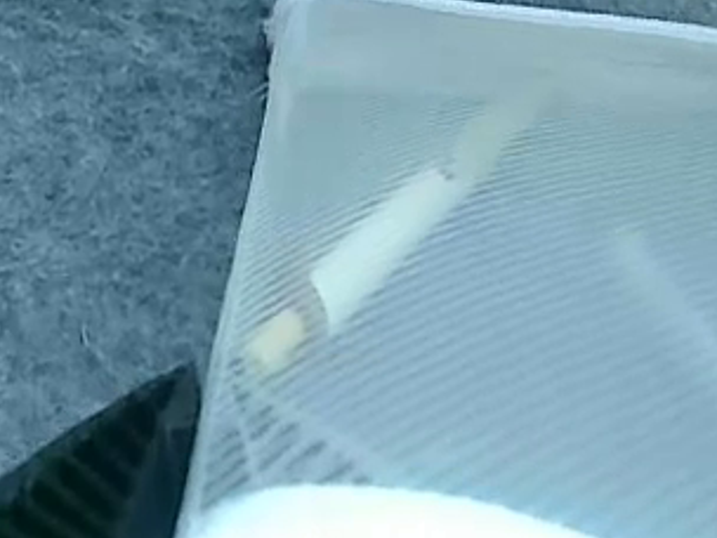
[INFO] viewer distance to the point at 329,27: 27.0 centimeters
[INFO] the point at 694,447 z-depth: 25.7 centimeters
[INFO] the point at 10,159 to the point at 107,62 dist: 3.6 centimeters
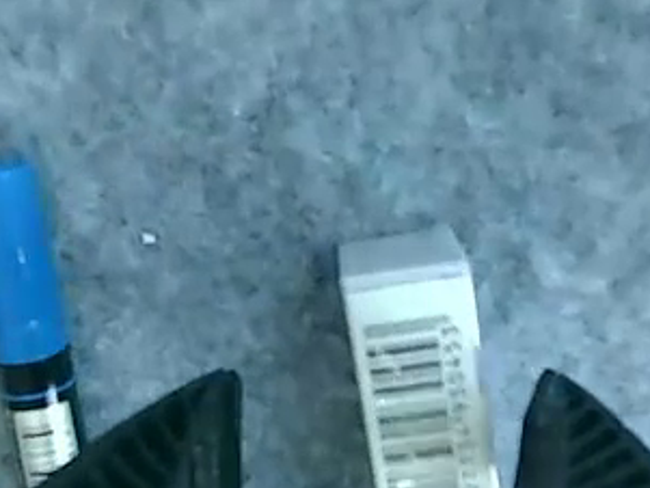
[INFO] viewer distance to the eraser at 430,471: 12.4 centimeters
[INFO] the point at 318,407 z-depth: 13.9 centimeters
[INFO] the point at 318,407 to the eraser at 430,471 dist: 2.1 centimeters
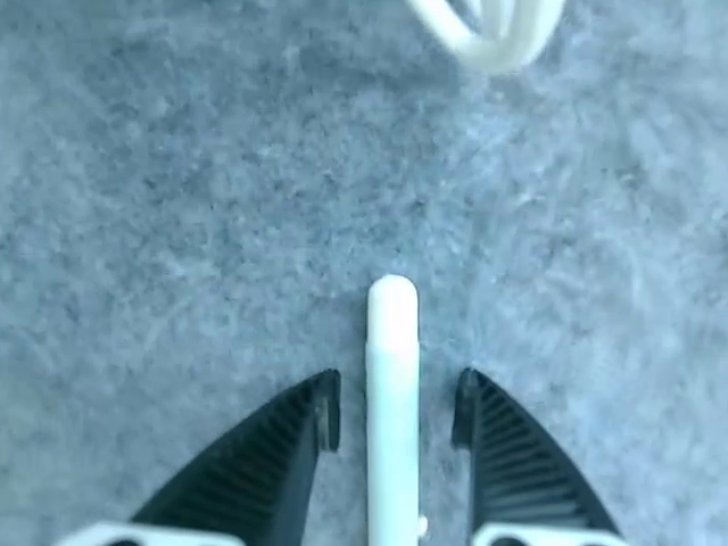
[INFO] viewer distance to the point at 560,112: 11.5 centimeters
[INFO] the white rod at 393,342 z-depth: 11.8 centimeters
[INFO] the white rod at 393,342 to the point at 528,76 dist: 6.7 centimeters
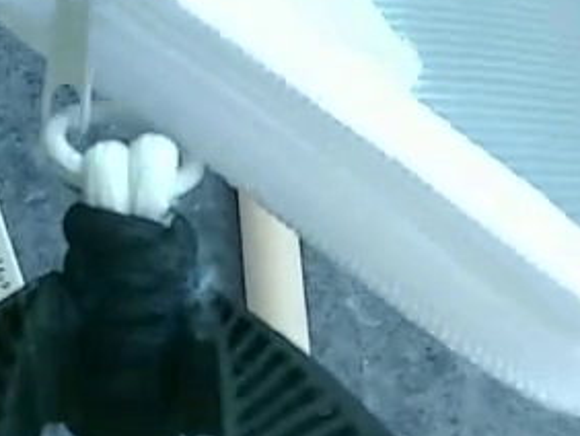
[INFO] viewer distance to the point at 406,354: 20.5 centimeters
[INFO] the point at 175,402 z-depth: 11.8 centimeters
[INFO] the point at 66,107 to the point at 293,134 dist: 3.0 centimeters
